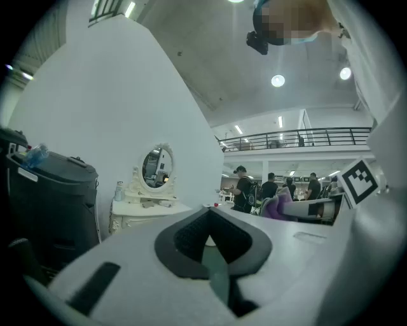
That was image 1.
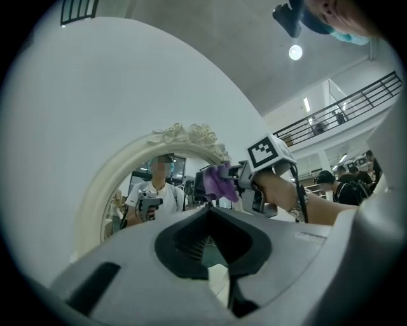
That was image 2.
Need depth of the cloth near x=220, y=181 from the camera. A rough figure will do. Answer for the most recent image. ~0.3 m
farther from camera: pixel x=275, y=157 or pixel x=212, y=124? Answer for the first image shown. pixel x=212, y=124
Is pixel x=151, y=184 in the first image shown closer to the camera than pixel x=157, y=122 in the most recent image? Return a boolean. false
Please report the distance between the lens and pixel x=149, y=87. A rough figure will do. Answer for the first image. ~1.1 m
